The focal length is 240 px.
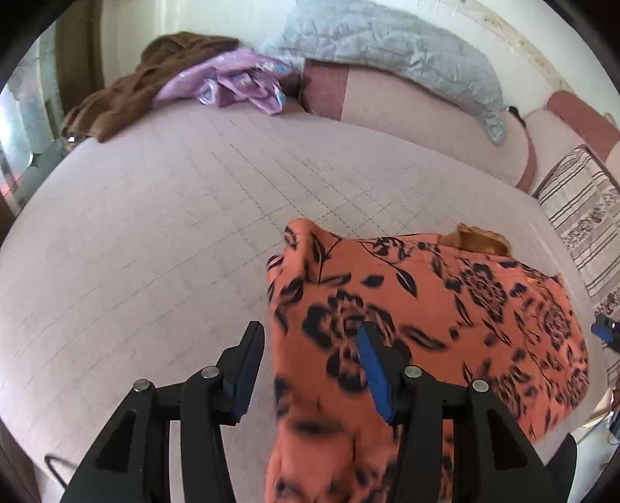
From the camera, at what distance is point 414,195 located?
1.239 feet

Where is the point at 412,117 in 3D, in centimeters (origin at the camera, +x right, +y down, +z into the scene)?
(23.5, -33.8, 42.9)

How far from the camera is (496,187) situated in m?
0.518

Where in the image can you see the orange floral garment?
[446,310]

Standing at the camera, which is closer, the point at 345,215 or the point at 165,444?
the point at 165,444

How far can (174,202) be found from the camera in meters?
0.274

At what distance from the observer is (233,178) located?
0.314m

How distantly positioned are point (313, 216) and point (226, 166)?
0.160 meters

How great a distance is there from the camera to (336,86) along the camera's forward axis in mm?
406

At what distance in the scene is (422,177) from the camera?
423 mm

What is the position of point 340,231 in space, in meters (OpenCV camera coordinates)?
(0.039, -0.043, 0.294)

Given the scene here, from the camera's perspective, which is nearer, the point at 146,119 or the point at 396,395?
the point at 396,395

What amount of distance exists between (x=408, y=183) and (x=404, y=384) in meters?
0.405

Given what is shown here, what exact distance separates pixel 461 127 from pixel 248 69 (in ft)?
1.627

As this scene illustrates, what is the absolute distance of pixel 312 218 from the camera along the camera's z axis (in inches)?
11.74

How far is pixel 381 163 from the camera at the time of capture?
41.8 cm

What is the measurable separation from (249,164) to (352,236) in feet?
0.635

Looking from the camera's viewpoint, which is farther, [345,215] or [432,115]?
[432,115]
